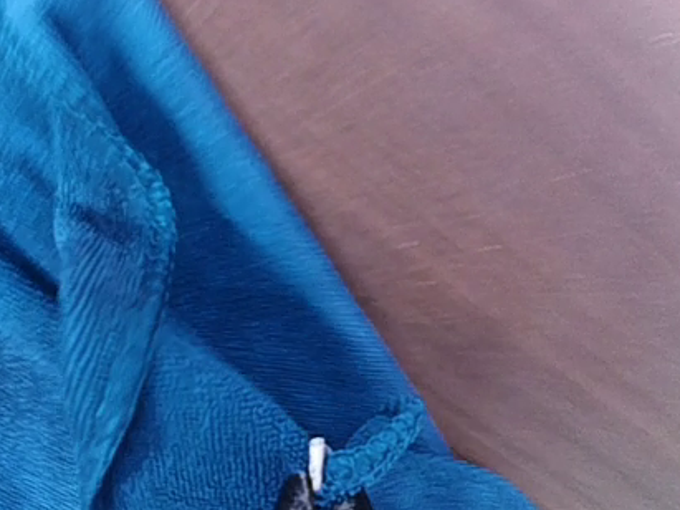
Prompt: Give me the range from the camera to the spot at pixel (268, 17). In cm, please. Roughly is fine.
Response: Approx. 13 centimeters.

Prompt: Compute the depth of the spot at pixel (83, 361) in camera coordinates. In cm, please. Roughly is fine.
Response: Approx. 11 centimeters.

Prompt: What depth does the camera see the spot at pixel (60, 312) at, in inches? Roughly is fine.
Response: Approx. 5 inches.

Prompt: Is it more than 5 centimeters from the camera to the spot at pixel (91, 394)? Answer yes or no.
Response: Yes.

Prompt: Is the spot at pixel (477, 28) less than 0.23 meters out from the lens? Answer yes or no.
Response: Yes.

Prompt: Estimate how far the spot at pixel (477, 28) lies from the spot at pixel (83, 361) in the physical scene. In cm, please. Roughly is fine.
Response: Approx. 13 centimeters.

